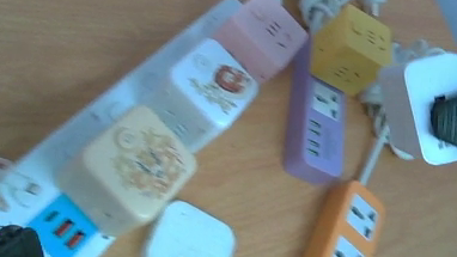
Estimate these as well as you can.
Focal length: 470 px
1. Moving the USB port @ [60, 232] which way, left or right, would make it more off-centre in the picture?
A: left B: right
A: left
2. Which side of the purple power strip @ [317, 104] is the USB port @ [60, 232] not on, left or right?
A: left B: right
B: right
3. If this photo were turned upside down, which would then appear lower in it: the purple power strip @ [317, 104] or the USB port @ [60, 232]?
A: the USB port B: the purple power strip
B: the purple power strip
